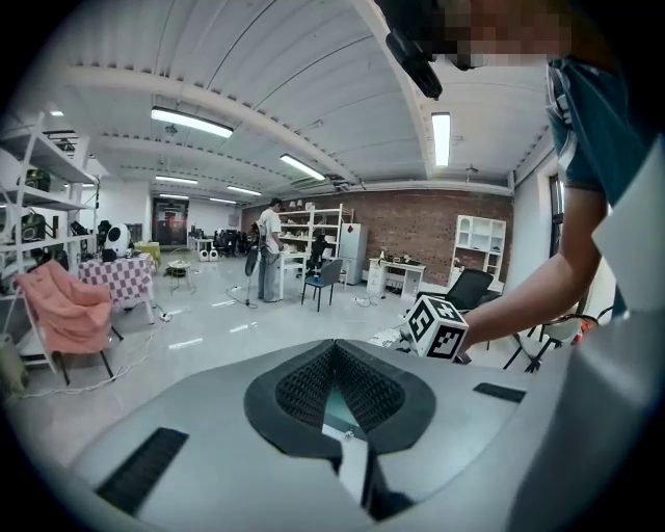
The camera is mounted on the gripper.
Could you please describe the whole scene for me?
This is a wide fisheye view of a bright indoor workspace with a glossy floor, a brick wall at the back, and shelves, desks and chairs around the room. A gripper with dark, textured jaws is in the foreground, with someone's arm reaching in at the right. Another person stands farther back near some white furniture.
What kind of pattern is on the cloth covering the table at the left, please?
The cloth has a purple and white checkered pattern.
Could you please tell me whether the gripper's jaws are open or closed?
Partly open at the near end
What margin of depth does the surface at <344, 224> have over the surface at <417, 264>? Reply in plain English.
It's 1.01 m farther away.
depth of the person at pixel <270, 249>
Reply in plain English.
Close to 3.99 m.
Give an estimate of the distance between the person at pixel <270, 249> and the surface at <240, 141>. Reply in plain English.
They're about 4.57 m apart.
